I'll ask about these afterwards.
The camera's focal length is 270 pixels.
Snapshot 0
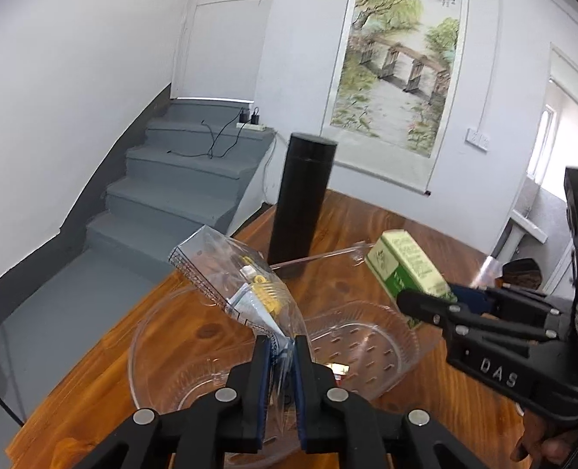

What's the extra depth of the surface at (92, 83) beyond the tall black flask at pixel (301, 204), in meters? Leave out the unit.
0.70
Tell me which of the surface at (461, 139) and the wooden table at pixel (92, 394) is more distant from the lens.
surface at (461, 139)
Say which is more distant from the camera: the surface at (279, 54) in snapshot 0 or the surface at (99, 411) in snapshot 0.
surface at (279, 54) in snapshot 0
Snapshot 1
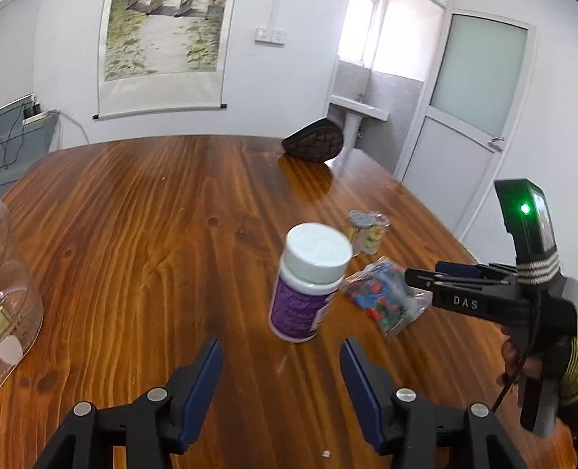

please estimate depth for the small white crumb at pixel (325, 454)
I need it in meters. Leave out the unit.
0.14
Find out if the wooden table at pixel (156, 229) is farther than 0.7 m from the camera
no
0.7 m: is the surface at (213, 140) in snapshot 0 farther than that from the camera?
yes
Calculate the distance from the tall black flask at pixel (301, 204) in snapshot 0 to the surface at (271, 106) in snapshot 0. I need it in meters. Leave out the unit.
1.48
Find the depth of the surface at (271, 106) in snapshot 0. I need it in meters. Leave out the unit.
1.59
